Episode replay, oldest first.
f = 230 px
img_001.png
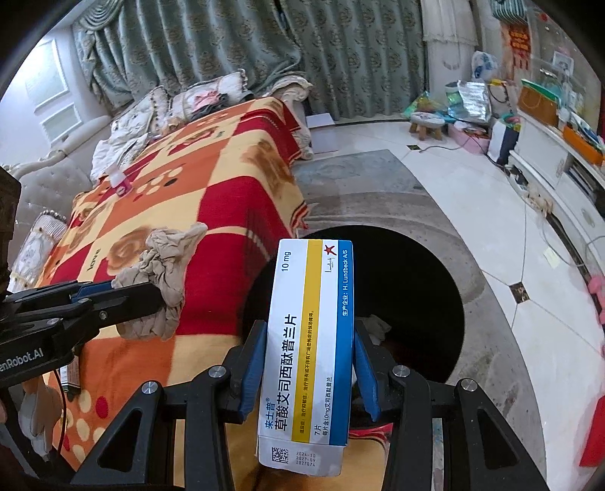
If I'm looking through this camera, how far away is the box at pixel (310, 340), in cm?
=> 10.2 centimetres
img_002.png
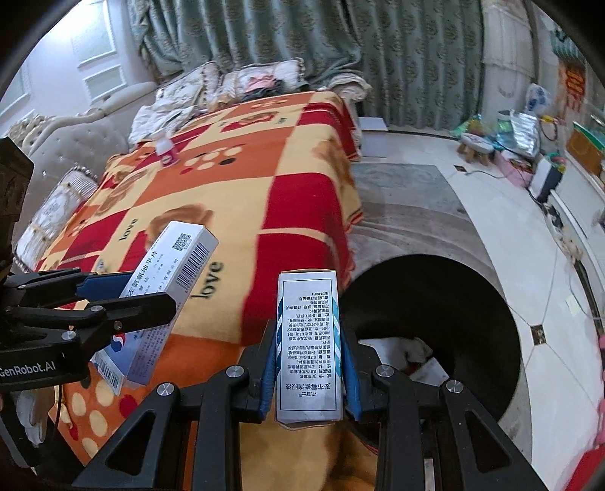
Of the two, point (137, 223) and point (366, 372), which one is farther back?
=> point (137, 223)
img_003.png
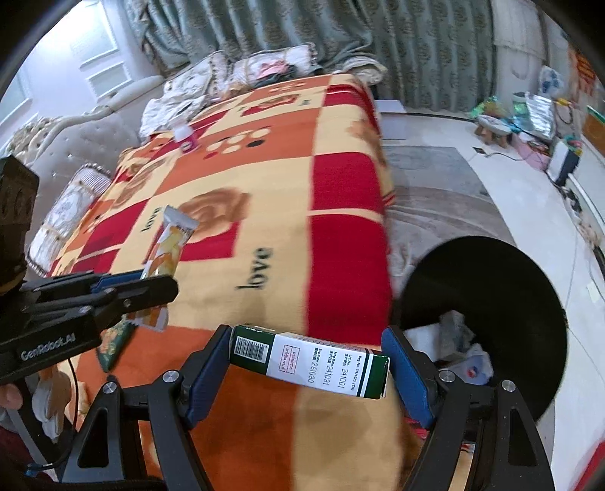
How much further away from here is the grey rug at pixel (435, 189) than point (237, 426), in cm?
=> 74.1 centimetres
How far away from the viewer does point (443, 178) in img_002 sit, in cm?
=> 108.5 centimetres
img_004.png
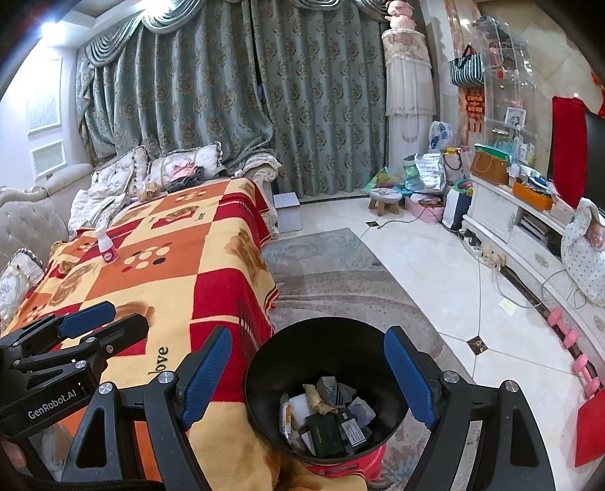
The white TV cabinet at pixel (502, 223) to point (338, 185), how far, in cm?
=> 156.4 centimetres
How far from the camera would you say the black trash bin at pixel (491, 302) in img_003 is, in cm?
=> 23.2 centimetres
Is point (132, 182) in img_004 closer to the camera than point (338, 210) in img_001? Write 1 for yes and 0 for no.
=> 0
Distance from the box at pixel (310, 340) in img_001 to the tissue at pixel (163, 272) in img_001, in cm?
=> 8.9 centimetres
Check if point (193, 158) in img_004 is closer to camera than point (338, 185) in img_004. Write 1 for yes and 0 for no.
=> 1
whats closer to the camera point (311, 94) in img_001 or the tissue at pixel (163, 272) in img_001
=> the tissue at pixel (163, 272) in img_001
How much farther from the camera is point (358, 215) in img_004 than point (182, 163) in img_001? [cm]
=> 125.1 centimetres
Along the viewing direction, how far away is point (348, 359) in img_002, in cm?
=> 8.6 centimetres
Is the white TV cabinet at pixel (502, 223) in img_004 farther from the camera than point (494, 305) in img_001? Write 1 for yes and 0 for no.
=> 1
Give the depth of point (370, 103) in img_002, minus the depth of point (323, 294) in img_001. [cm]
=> 138.0 centimetres
